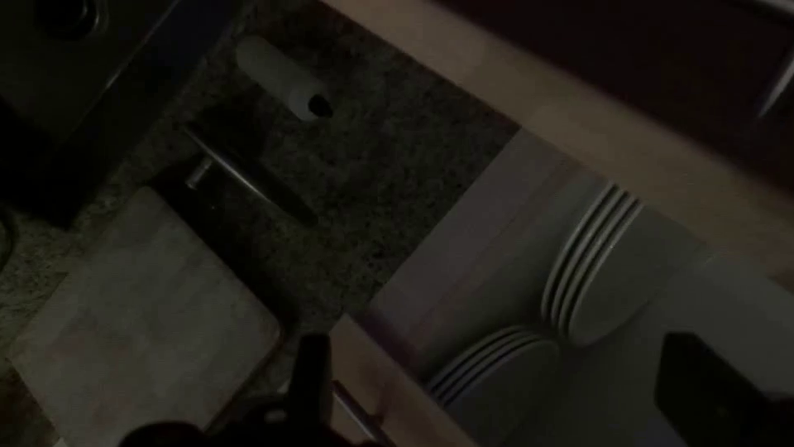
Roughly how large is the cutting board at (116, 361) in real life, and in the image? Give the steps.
Actual size ≈ 37.6 cm
Edge pixels: (53, 423), (220, 261)
Size in pixels = √((220 − 53)² + (423 − 261)²) = 233 px
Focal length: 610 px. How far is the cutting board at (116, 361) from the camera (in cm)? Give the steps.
Depth = focal length × actual size ÷ size in pixels = 610 × 37.6 ÷ 233 = 98.4 cm
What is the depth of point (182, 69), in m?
0.951
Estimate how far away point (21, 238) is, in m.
0.916
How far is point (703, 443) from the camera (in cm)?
14.0
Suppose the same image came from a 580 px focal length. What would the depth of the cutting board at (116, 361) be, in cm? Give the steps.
Depth = focal length × actual size ÷ size in pixels = 580 × 37.6 ÷ 233 = 93.6 cm
